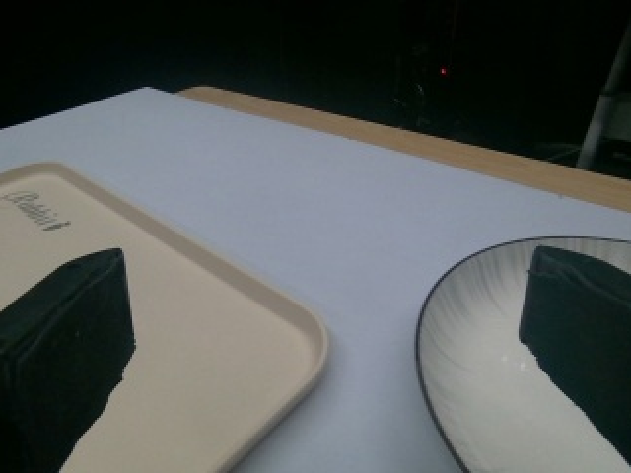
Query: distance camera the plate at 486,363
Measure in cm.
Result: I'd estimate 20.5 centimetres.
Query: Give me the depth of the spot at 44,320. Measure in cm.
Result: Roughly 5.9 centimetres from the viewpoint.
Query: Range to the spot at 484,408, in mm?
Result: Roughly 189 millimetres from the viewpoint.
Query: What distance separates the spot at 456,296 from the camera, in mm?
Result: I'd estimate 216 millimetres.
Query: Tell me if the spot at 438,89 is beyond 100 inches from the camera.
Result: No
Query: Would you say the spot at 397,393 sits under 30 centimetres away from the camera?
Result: Yes
